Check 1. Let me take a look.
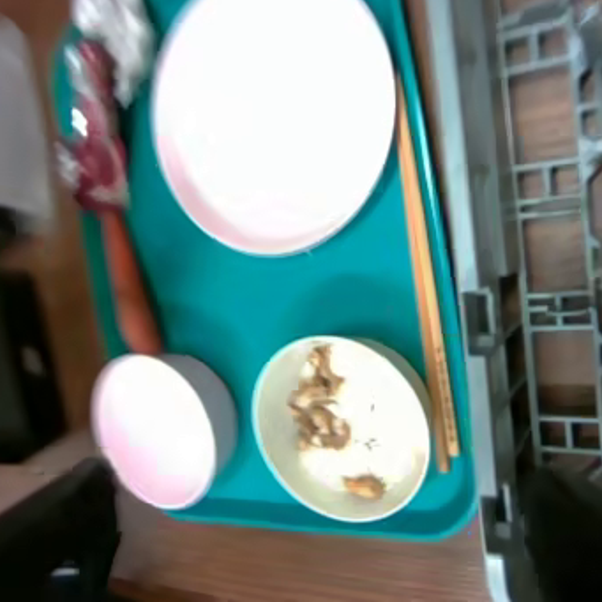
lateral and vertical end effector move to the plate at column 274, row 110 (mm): left 35; up 15
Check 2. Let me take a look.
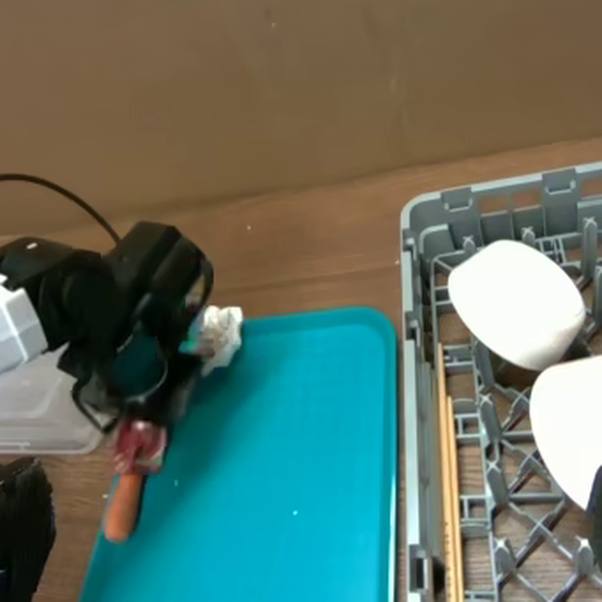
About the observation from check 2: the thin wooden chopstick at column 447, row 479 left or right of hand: right
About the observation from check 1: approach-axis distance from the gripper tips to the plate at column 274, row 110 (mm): 337
